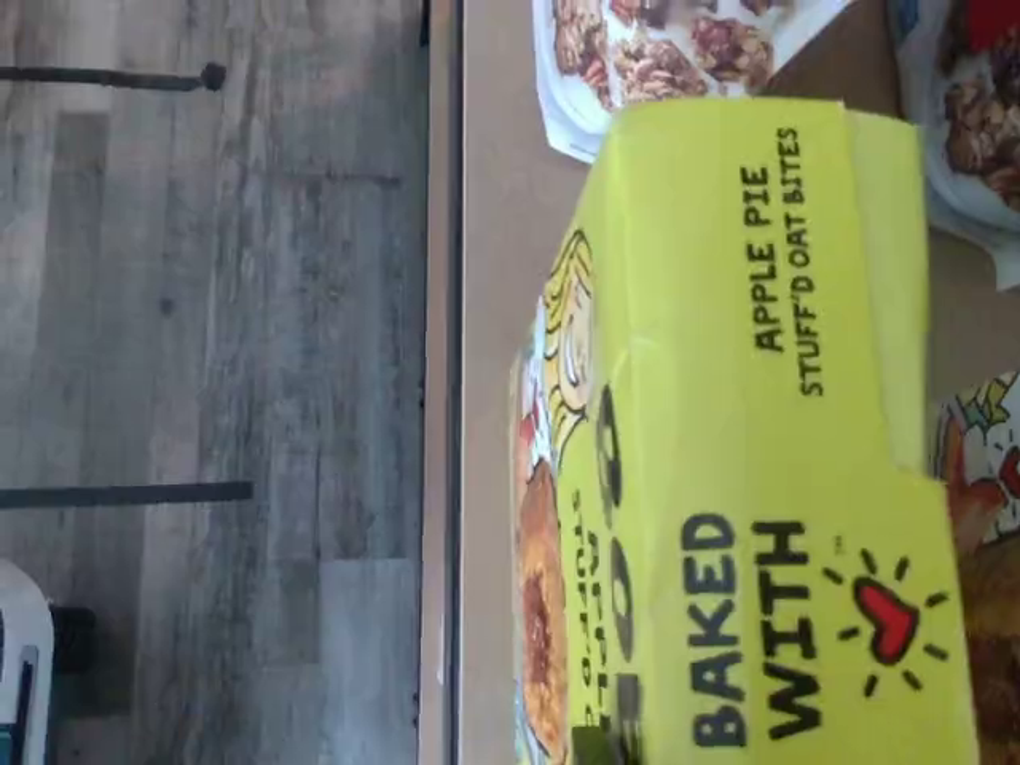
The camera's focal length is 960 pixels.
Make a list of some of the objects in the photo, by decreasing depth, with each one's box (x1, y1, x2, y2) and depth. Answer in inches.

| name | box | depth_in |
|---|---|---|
| granola snack bag | [889, 0, 1020, 288] | 11.5 |
| granola snack bag | [532, 0, 853, 163] | 10.6 |

